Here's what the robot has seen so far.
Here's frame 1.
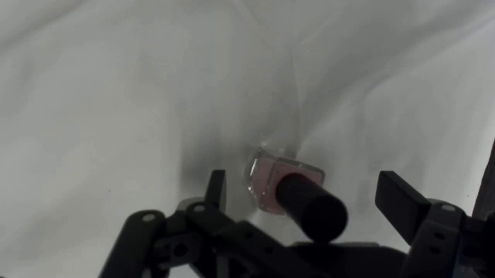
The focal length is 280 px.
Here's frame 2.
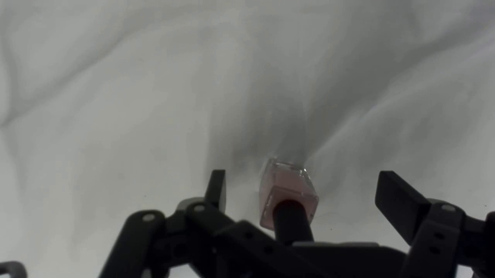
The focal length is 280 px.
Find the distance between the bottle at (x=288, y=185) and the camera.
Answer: 15.9 cm
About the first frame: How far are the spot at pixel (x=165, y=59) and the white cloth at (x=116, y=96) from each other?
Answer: 3.4 cm
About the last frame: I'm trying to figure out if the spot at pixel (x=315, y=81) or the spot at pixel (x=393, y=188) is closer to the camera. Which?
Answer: The spot at pixel (x=393, y=188)
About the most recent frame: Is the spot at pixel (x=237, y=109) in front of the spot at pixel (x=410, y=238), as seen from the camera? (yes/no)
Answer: No
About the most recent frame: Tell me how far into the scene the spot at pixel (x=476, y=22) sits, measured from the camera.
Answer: 17.0 cm
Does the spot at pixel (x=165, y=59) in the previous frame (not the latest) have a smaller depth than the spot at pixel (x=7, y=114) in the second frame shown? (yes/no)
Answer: Yes
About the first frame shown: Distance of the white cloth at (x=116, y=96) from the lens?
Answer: 15.5 cm
